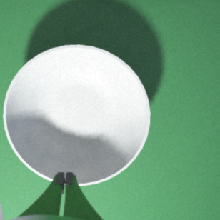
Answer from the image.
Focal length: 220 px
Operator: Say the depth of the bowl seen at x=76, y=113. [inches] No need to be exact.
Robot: 11 in
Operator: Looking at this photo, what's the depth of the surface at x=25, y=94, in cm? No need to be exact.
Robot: 25 cm
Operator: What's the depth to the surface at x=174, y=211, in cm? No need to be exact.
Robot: 35 cm
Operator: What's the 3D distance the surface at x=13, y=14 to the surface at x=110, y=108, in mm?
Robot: 172 mm
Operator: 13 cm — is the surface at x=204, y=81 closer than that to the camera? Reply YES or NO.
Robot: NO
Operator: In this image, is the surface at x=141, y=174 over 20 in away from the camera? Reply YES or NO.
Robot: NO
